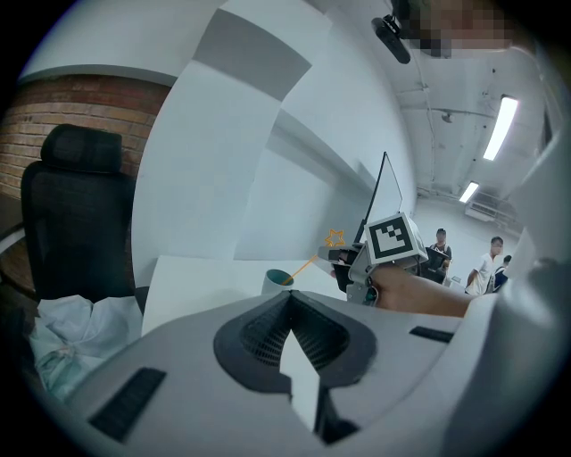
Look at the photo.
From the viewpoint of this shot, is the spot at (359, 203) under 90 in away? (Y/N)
Y
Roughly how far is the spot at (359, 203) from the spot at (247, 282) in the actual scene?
54.6 in
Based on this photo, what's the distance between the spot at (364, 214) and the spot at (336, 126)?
45.6 in
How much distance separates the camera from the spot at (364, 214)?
60.2 in
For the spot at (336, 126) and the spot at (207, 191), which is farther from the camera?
the spot at (336, 126)
